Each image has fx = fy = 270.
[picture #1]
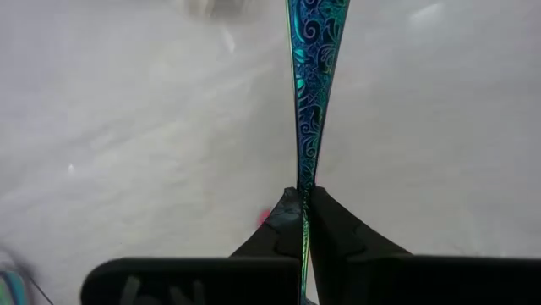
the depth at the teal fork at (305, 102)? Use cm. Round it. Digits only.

9

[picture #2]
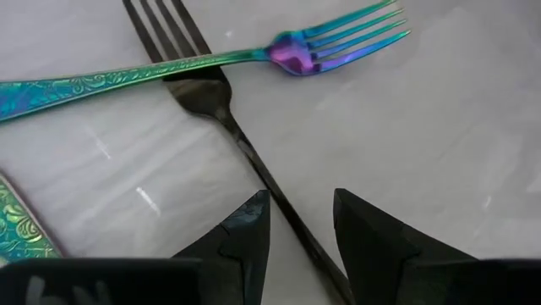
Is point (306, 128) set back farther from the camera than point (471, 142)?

No

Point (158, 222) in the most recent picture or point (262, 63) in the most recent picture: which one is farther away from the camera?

point (262, 63) in the most recent picture

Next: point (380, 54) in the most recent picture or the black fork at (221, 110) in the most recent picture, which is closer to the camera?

black fork at (221, 110) in the most recent picture

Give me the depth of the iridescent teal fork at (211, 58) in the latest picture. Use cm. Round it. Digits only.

12

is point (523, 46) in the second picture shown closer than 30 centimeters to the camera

Yes

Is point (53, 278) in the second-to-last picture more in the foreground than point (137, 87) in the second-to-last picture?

No

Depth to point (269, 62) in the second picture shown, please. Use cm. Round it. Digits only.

14

